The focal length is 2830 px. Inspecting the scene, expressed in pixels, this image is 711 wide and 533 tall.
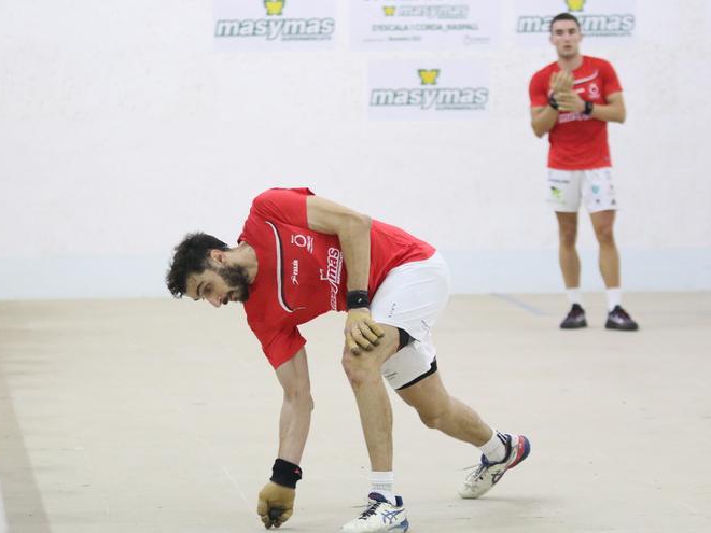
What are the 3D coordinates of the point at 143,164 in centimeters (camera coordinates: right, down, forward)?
(-145, -70, 1944)

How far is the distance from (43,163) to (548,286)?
3772mm

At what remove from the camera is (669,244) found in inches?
805

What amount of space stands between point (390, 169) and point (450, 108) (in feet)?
1.98

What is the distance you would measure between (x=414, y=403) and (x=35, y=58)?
10.7m

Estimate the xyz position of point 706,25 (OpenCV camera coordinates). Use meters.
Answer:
(2.48, -1.71, 20.11)

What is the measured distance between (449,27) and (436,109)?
1.91ft

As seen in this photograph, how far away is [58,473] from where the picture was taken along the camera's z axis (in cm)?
952

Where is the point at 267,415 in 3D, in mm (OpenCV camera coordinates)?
(-362, 613, 11676)

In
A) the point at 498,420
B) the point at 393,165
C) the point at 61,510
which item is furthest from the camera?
the point at 393,165

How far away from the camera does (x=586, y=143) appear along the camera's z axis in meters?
16.6

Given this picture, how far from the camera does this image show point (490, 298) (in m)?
19.8

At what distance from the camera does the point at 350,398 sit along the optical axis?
12.4 m

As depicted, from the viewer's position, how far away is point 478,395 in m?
12.5

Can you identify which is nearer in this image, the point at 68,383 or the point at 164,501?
the point at 164,501

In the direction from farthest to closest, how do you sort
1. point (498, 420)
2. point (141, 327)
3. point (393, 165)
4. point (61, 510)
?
point (393, 165)
point (141, 327)
point (498, 420)
point (61, 510)

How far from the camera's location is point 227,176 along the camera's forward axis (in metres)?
19.6

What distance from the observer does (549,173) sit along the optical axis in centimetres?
1686

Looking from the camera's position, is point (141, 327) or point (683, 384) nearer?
point (683, 384)

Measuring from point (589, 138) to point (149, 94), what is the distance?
3.90m

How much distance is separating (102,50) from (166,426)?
8295mm

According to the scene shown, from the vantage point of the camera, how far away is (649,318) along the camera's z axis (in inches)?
698

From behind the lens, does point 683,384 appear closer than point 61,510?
No
